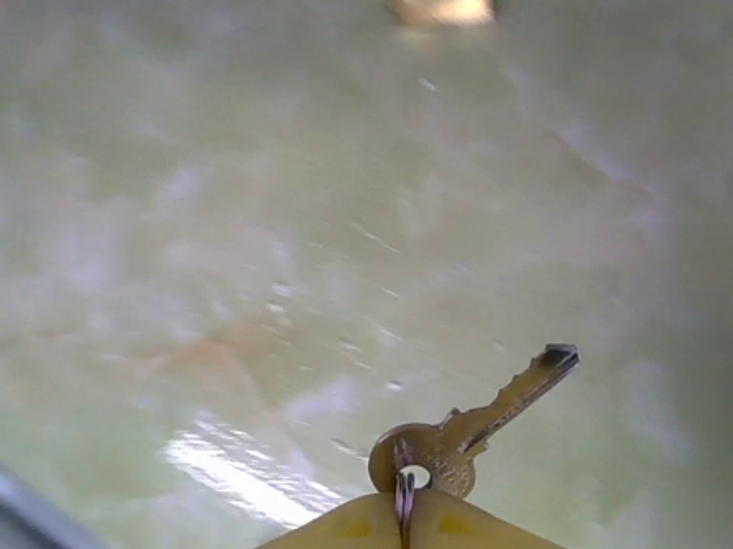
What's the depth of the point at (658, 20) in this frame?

171 millimetres

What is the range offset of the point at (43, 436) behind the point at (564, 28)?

38 millimetres

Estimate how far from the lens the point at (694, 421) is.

153 millimetres

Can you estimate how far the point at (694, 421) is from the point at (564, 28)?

112 millimetres

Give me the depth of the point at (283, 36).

211 millimetres

